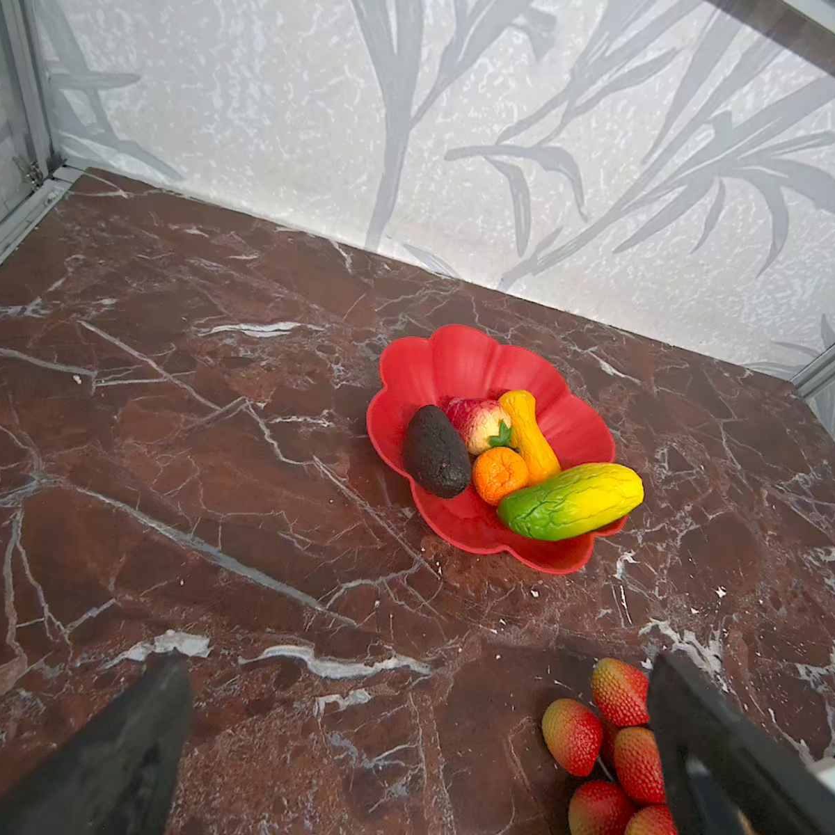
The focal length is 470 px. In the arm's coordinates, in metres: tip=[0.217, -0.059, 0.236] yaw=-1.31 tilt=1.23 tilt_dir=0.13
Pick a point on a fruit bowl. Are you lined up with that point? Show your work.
Fruit bowl: at (454, 363)
Going straight down, the gripper lands at: (267, 805)
Gap right in the image ≈ 0.121 m
Gap up in the image ≈ 0.348 m
Image right, in the arm's axes = (cos(yaw), sin(yaw)) = (cos(-1.31), sin(-1.31)) = (0.258, -0.966)
Image up, in the arm's axes = (-sin(yaw), cos(yaw)) = (0.966, 0.258)
Move = gap right * image right + gap up * image up = 0.121 * (0.258, -0.966) + 0.348 * (0.966, 0.258) = (0.367, -0.027) m
Target = tip + move = (0.217, -0.059) + (0.367, -0.027) = (0.584, -0.086) m
Distance to move = sqrt(0.367^2 + (-0.027)^2) = 0.368 m
Lined up (within 0.02 m)? 0.368 >= 0.02, so no
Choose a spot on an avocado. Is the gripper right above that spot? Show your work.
Avocado: at (436, 459)
Going straight down, the gripper lands at: (267, 805)
Gap right in the image ≈ 0.088 m
Gap up in the image ≈ 0.208 m
Image right, in the arm's axes = (cos(yaw), sin(yaw)) = (cos(-1.31), sin(-1.31)) = (0.258, -0.966)
Image up, in the arm's axes = (-sin(yaw), cos(yaw)) = (0.966, 0.258)
Move = gap right * image right + gap up * image up = 0.088 * (0.258, -0.966) + 0.208 * (0.966, 0.258) = (0.224, -0.031) m
Target = tip + move = (0.217, -0.059) + (0.224, -0.031) = (0.441, -0.090) m
Distance to move = sqrt(0.224^2 + (-0.031)^2) = 0.226 m
Lined up (within 0.02 m)? 0.226 >= 0.02, so no
